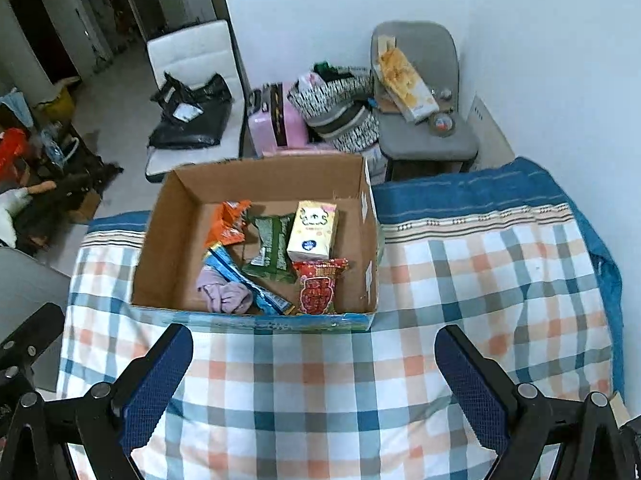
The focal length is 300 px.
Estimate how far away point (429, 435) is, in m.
0.333
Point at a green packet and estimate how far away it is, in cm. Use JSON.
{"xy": [271, 247], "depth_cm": 44.7}
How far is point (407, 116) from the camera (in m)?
1.050
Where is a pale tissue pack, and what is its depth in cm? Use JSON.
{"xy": [312, 230], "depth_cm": 44.8}
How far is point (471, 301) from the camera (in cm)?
41.0
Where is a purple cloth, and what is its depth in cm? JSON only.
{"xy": [223, 293], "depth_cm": 41.0}
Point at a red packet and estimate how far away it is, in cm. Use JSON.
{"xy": [318, 288], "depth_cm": 42.1}
